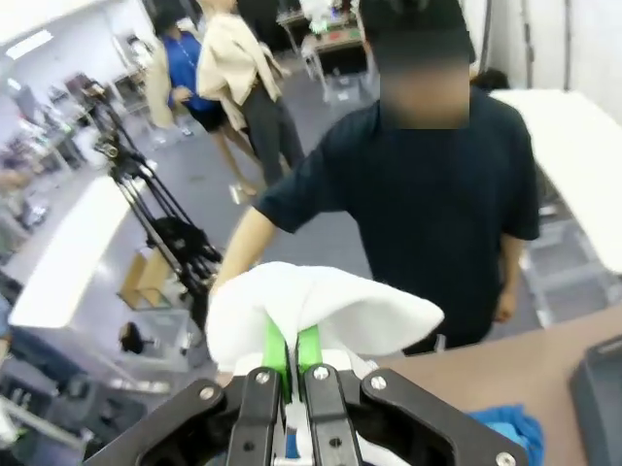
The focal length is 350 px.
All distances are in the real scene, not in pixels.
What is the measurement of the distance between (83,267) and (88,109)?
5270 mm

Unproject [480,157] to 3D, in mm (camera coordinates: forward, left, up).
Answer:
(567, -302, 152)

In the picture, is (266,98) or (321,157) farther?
(266,98)

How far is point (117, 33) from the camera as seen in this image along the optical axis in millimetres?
4702

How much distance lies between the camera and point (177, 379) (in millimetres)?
1928

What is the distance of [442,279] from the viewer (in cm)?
75.6

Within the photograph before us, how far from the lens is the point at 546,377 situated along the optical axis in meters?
0.629

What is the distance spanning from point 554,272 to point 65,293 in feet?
8.283

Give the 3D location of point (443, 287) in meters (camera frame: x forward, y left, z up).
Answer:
(0.777, -0.307, -0.105)

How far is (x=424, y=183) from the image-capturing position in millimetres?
612

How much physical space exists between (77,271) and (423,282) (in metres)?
1.530

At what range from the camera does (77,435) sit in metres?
1.750

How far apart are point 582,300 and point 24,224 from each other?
642.4 cm

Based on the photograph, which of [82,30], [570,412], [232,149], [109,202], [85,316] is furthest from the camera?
[82,30]

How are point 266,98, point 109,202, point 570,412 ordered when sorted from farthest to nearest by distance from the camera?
point 266,98 > point 109,202 > point 570,412

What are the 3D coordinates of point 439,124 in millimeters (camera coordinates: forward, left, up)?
(544, -216, 199)

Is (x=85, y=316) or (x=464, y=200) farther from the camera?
(x=85, y=316)

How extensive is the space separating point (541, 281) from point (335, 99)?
9.897 ft

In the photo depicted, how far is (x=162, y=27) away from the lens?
2.021 m

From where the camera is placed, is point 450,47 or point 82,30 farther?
point 82,30

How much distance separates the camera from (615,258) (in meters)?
0.747

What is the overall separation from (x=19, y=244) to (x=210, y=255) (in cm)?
464.9

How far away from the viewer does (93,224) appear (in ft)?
5.569
